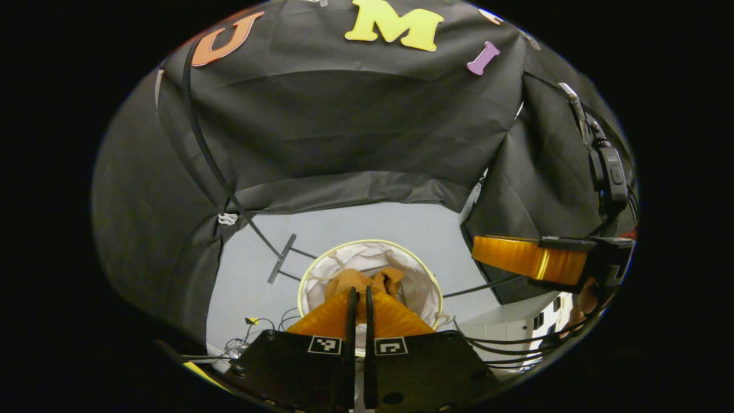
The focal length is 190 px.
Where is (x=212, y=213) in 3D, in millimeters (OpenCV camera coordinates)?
(-890, 19, 750)

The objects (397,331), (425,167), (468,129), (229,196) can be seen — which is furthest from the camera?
(425,167)

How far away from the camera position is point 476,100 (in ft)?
1.72

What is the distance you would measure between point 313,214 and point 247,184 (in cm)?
43.0

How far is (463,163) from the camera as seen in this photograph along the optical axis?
80.1 cm

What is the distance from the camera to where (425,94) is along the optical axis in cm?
52.1

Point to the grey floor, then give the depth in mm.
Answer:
(252,286), 691 mm

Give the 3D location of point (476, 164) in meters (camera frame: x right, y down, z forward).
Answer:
(0.518, -0.256, 0.784)

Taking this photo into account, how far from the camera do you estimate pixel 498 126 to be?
24.46 inches

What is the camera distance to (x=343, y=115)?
1.868ft

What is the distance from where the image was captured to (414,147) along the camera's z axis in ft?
2.46

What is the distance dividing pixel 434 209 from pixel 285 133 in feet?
2.94

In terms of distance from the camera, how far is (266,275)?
0.74m

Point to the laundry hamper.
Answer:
(309, 275)

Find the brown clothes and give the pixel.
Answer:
(367, 283)

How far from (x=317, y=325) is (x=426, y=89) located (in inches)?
28.87

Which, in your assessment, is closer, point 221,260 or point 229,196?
point 229,196

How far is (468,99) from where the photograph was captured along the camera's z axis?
52.6 centimetres

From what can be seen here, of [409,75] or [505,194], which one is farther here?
[505,194]

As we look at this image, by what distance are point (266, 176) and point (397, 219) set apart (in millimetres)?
725
